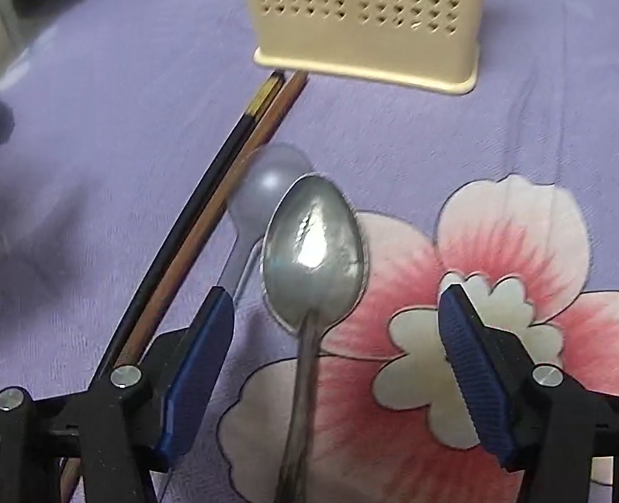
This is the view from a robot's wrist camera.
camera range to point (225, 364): 13.9 cm.
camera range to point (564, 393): 7.0 cm.
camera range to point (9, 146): 22.3 cm.
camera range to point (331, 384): 13.2 cm.
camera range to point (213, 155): 19.5 cm.
